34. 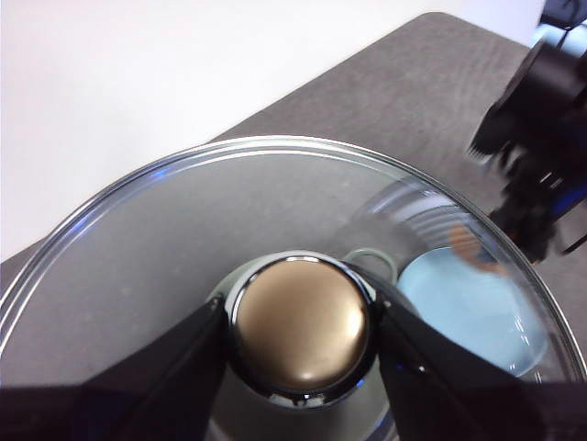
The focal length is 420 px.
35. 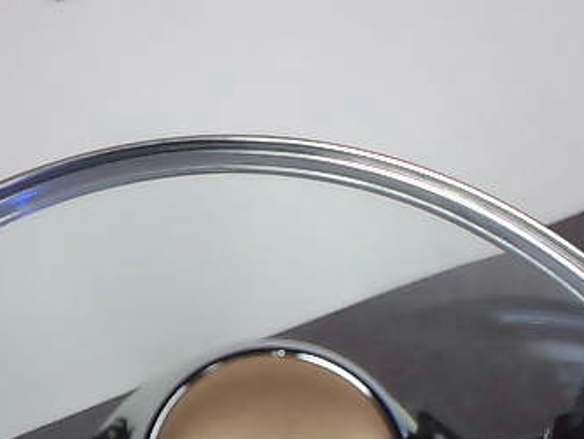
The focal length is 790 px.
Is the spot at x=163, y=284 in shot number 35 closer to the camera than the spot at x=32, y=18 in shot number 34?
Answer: No.
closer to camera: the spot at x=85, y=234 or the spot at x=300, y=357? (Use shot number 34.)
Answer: The spot at x=300, y=357.
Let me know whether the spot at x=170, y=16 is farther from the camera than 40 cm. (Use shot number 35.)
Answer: Yes.
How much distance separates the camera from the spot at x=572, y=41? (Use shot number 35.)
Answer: 96.5 cm.
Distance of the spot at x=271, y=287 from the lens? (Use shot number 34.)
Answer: 11.1 cm.
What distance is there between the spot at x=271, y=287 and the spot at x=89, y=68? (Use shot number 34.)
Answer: 66.0 cm.
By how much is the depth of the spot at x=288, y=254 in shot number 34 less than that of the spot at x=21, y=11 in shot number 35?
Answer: 68.5 cm.
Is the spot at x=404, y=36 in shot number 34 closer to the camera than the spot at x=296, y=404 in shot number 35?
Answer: No.
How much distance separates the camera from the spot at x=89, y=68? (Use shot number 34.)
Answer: 63.6 cm.
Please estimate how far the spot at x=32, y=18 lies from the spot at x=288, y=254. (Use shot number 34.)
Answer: 62.8 cm.
